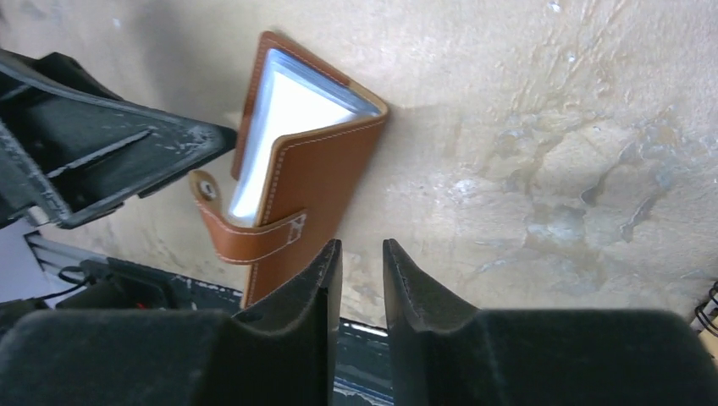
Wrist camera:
closest between the spot at (120, 295) and the spot at (352, 387) ... spot at (352, 387)
the spot at (196, 363) range from camera (m) ... 0.03
sensor-to-spot at (683, 233) distance (m) ... 0.14
closer one (the spot at (688, 278), the spot at (160, 175)) ... spot at (688, 278)
camera range to the spot at (386, 260) (m) ... 0.12
